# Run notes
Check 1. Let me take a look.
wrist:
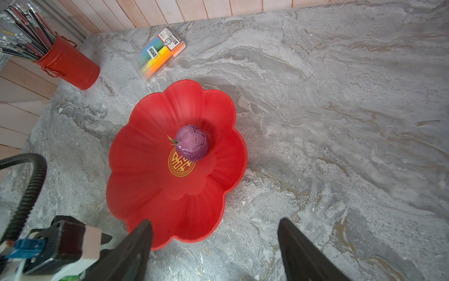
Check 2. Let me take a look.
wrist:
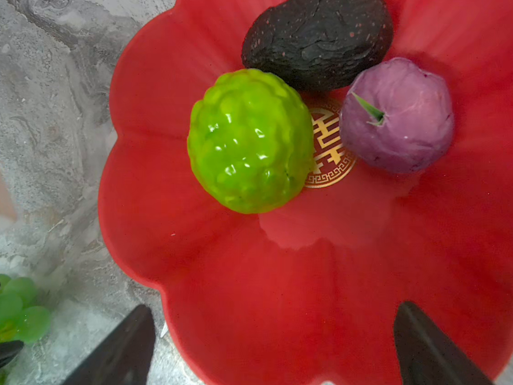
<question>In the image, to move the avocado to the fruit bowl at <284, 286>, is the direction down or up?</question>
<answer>down</answer>
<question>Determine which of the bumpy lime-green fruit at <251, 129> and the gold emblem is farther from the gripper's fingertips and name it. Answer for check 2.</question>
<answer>gold emblem</answer>
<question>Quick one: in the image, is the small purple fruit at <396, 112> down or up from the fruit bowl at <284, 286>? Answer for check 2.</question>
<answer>up</answer>
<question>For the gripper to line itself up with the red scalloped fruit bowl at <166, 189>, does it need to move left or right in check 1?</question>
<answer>left</answer>
